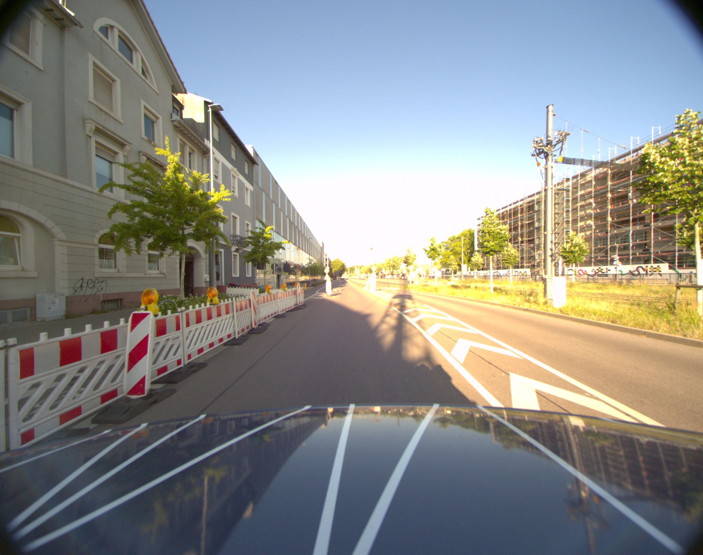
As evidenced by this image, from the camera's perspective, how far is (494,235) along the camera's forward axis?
658 inches

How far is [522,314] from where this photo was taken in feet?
31.7

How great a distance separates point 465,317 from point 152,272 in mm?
16006

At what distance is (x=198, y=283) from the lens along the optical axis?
18.3 metres

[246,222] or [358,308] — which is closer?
[358,308]

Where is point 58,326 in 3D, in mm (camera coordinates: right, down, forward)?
(-9844, 1662, 8395)

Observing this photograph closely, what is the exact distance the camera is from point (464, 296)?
657 inches

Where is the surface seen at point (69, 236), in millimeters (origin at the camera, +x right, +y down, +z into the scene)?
(-10673, -1543, 9496)

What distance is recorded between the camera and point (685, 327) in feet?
19.9

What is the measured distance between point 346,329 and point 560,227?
6364 cm

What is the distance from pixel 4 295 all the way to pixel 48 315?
1.18 metres

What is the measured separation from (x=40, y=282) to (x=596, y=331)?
17.6 m

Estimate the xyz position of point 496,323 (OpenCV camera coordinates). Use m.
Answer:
(4.84, 1.53, 8.27)

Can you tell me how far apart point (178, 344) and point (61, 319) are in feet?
29.2

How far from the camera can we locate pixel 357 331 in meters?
7.64

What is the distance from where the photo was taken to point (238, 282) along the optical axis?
24.4 meters

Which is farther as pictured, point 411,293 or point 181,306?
point 411,293

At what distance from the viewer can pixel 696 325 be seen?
6.09 metres

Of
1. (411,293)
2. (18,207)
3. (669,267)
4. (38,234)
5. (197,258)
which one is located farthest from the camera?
(669,267)

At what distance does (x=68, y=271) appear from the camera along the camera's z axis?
9401 millimetres

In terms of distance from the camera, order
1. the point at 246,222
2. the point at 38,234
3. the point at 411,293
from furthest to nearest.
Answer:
the point at 246,222
the point at 411,293
the point at 38,234

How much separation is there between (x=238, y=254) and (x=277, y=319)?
1697cm

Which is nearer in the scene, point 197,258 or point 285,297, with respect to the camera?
point 285,297
